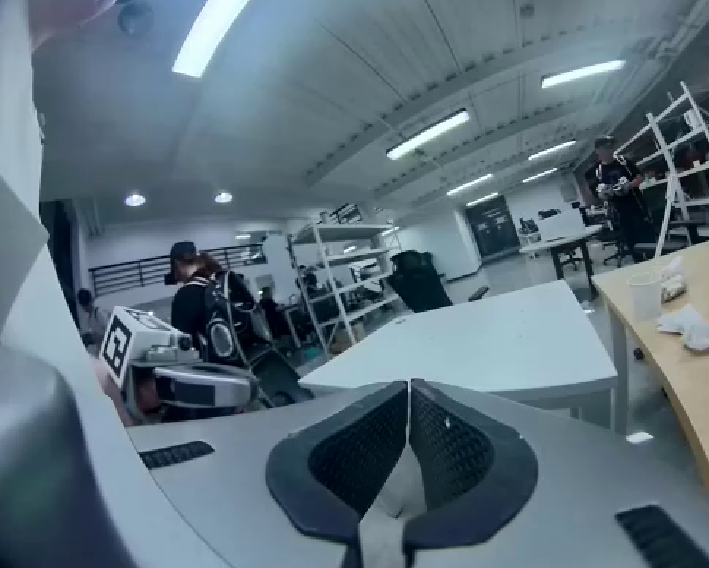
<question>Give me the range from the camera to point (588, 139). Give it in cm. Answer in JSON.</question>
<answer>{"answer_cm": 264.4}</answer>
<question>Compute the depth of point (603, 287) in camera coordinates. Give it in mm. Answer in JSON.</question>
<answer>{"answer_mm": 360}</answer>
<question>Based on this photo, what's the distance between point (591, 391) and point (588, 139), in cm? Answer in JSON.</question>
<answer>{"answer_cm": 642.5}</answer>
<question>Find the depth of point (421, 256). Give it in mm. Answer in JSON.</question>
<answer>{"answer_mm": 1443}</answer>
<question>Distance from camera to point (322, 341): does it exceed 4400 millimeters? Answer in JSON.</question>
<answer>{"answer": false}</answer>
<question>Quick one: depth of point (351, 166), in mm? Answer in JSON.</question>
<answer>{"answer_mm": 3495}</answer>
